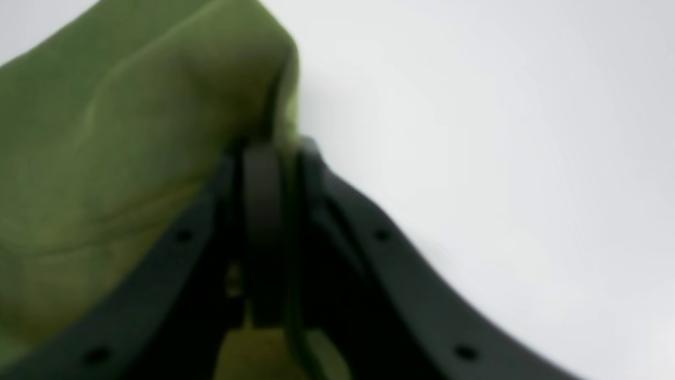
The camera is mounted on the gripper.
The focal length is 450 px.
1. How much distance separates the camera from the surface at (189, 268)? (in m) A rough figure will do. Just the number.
0.07
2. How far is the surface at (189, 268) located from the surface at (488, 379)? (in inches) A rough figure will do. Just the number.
2
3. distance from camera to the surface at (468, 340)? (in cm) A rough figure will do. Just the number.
6
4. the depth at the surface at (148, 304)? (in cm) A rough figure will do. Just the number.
6
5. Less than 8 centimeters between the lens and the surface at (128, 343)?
Yep.
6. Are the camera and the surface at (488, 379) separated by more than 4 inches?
Nope.
